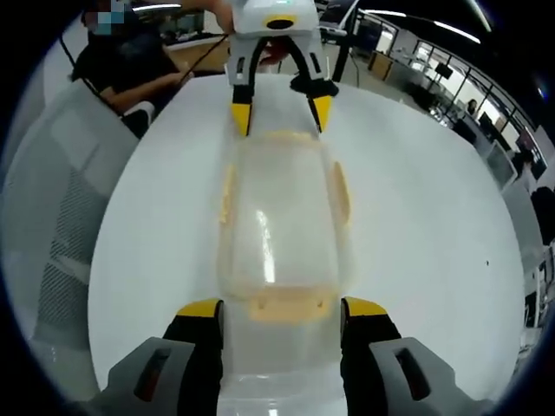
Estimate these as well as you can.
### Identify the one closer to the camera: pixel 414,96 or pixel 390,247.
Pixel 390,247

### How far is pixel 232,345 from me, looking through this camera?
About 106 millimetres

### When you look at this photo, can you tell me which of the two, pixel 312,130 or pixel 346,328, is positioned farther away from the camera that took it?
Pixel 312,130

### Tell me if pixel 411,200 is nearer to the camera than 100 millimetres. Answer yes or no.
No

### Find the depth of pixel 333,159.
About 210 millimetres

